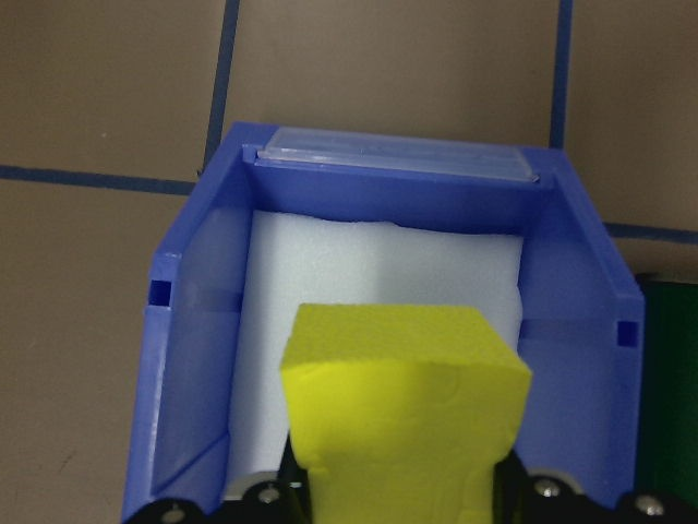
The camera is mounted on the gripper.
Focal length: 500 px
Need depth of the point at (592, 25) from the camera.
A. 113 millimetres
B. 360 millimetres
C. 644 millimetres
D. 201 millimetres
B.
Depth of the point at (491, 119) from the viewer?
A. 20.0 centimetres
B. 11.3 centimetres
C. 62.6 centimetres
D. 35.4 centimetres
D.
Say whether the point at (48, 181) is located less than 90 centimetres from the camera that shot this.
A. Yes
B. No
A.
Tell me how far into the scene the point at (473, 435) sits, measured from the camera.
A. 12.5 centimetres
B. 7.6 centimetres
A.
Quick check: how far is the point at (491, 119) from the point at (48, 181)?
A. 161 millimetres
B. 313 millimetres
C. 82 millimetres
B.
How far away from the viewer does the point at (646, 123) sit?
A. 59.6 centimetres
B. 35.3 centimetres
B.
